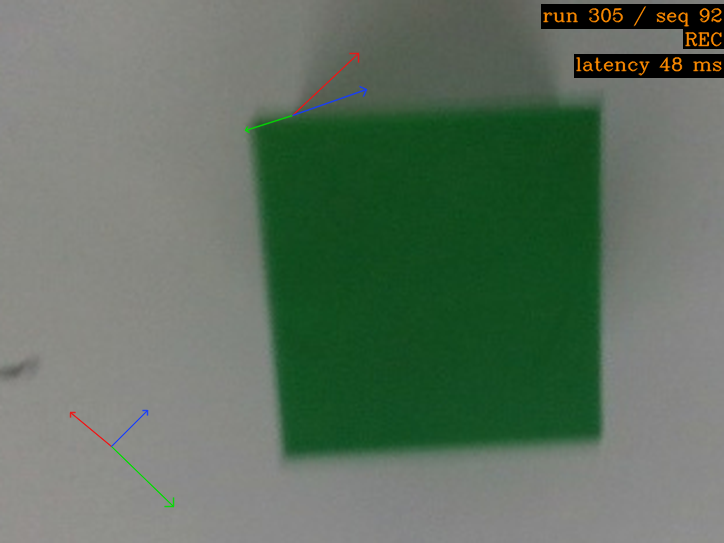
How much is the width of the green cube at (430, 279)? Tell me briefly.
Best guess: 50 mm.
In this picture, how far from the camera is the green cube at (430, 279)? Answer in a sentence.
The green cube at (430, 279) sits about 155 mm away.
